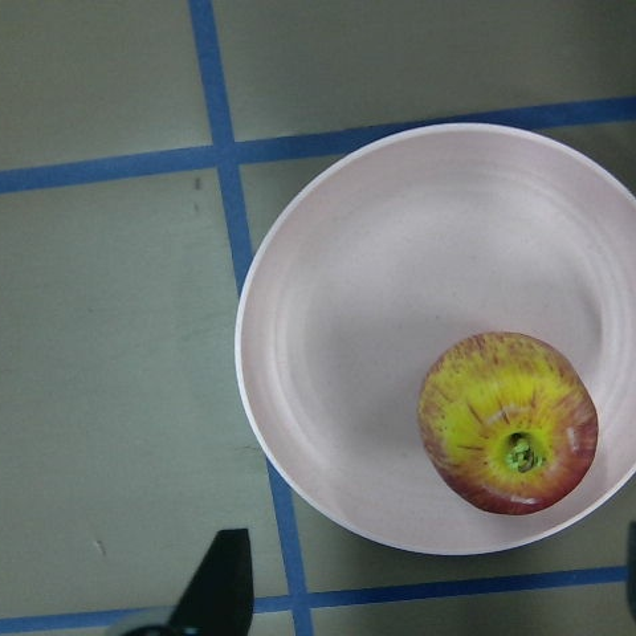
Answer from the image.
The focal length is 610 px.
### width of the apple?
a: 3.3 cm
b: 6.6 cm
b

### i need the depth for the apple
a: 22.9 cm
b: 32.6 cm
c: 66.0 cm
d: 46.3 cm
a

